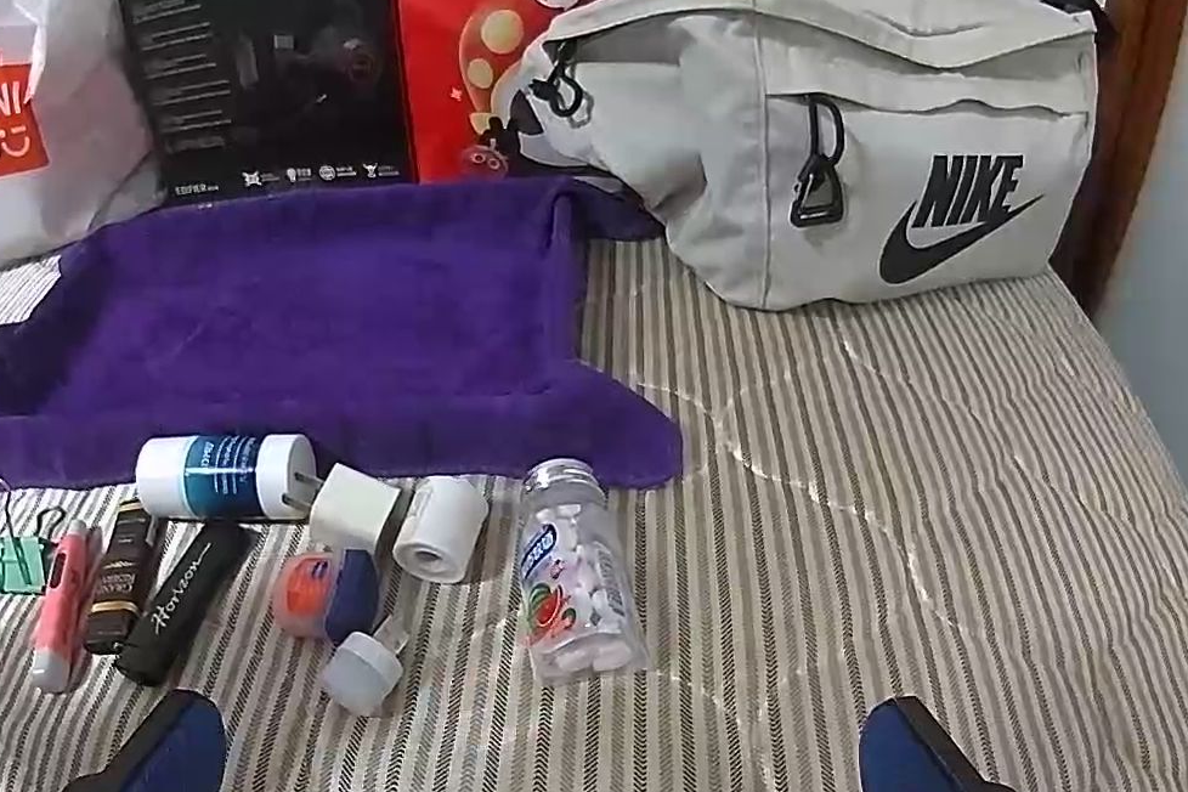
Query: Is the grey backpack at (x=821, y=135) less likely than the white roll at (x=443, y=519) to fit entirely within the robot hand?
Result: Yes.
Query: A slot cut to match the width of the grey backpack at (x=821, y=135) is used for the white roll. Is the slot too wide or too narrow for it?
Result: Too wide.
